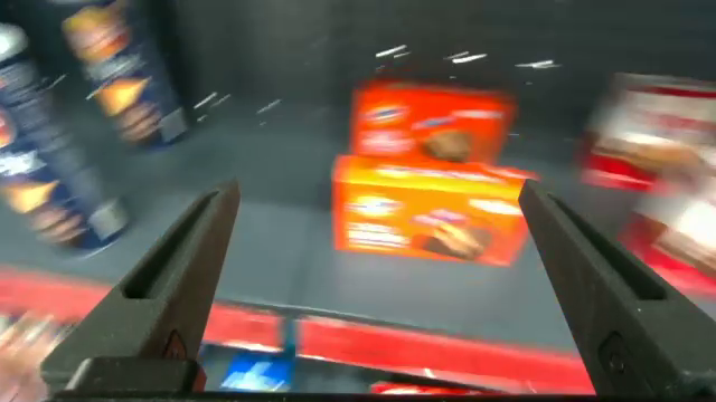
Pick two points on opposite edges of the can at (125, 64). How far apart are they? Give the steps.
Physical span ≈ 8.2 cm
Edges: (92, 81), (156, 49)
Span in the image = √((156 − 92)² + (81 − 49)²) = 72 px
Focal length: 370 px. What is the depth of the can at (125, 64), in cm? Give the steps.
Distance = focal length × physical span / span in the image = 370 × 8.2 / 72 = 42.1 cm
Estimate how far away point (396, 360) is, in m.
0.36
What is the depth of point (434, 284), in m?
0.38
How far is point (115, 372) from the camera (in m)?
0.06
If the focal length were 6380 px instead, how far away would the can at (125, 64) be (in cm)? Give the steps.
Distance = focal length × physical span / span in the image = 6380 × 8.2 / 72 = 726.6 cm
